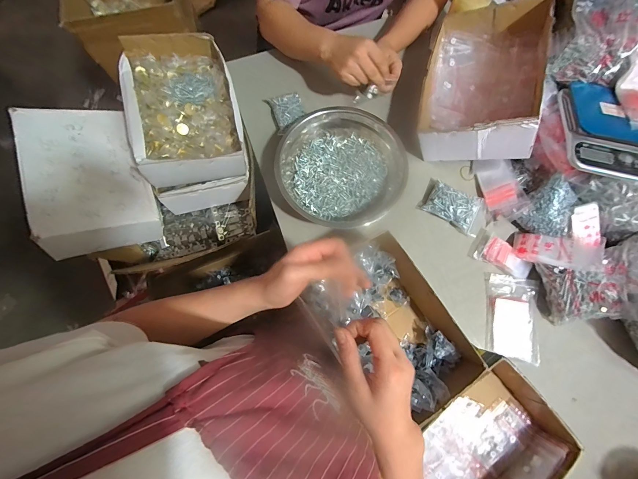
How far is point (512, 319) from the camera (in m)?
0.520
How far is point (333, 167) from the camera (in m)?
0.526
